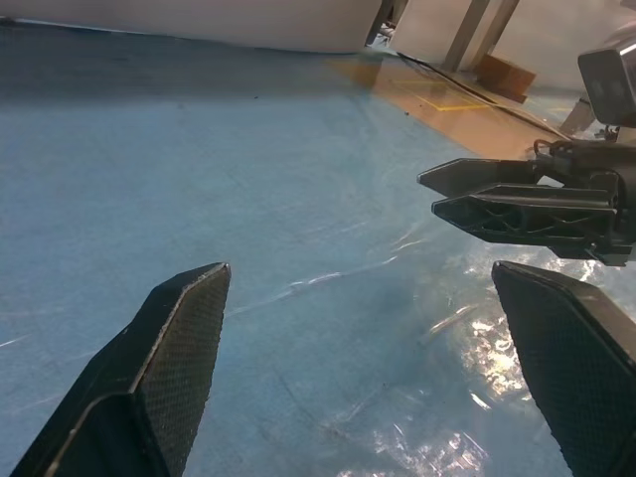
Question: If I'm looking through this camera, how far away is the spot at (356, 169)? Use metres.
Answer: approximately 0.38 m

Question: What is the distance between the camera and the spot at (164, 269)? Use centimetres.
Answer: approximately 21 cm

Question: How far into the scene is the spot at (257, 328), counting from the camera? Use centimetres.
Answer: approximately 20 cm

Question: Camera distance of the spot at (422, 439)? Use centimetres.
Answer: approximately 17 cm

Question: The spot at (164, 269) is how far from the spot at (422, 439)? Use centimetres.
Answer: approximately 15 cm

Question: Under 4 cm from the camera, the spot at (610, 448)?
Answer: no

